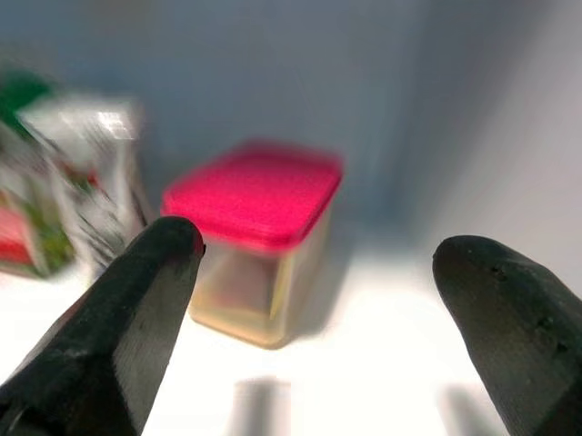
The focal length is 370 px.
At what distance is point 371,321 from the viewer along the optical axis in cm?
20.1

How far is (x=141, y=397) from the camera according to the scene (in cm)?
6.7

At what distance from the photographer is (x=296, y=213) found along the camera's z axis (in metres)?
0.168

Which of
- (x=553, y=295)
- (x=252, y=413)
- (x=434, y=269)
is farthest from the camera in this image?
(x=252, y=413)

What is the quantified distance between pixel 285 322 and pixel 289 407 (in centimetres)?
4.0

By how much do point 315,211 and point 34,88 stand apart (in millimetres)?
168

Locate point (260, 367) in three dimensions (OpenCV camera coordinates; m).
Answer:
(-0.015, 0.072, 0.172)

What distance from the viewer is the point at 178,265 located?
82 mm

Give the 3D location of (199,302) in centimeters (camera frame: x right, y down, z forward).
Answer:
(-4.6, 4.3, 18.1)

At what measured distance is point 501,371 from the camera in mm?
72

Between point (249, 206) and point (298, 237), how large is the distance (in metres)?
0.027

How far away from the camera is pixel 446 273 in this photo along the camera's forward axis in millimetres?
93

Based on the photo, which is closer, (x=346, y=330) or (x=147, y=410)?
(x=147, y=410)

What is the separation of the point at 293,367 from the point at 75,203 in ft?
0.411

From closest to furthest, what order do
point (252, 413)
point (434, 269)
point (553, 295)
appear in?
point (553, 295), point (434, 269), point (252, 413)

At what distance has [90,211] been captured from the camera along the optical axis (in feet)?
0.545

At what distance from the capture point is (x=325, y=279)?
22.8cm

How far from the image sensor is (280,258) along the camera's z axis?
0.530ft

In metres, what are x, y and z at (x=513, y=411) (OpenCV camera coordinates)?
(0.042, 0.038, 0.070)

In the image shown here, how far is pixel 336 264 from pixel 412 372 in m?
0.083

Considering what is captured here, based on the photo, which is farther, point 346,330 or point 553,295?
point 346,330

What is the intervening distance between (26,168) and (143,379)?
17.5cm

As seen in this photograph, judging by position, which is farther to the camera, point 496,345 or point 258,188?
point 258,188
